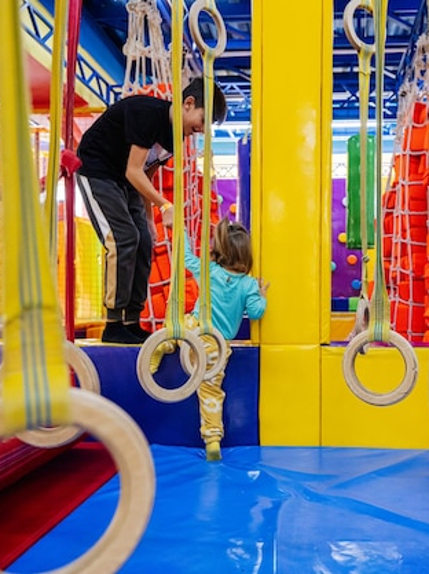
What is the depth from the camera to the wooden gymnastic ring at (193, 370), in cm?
115.5
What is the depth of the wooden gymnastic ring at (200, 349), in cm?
143.1
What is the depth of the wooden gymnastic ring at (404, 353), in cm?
107.2
